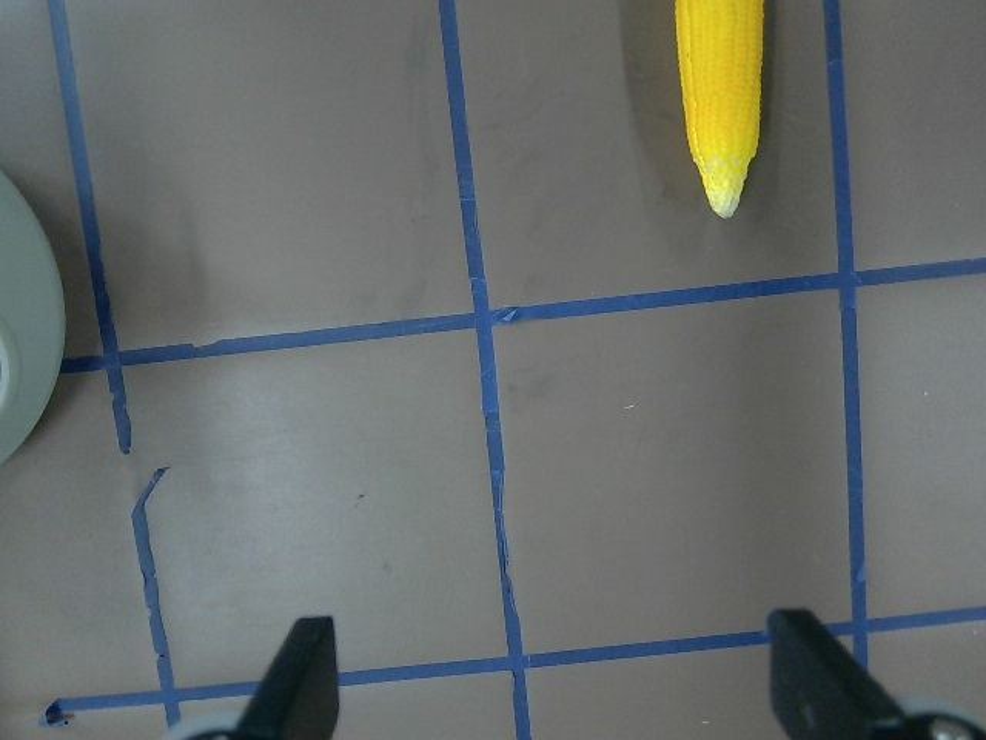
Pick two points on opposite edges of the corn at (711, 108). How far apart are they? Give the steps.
True size ~ 4.1 cm
Edges: (684, 108), (758, 108)
Size in pixels = 758 - 684 = 74 px
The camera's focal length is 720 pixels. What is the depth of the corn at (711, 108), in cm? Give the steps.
Distance = focal length * true size / size in pixels = 720 * 4.1 / 74 = 39.9 cm
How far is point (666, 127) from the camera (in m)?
0.446
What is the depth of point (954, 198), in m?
0.453
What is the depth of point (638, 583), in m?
0.489
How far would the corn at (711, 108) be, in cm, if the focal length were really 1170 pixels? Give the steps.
Distance = focal length * true size / size in pixels = 1170 * 4.1 / 74 = 64.8 cm
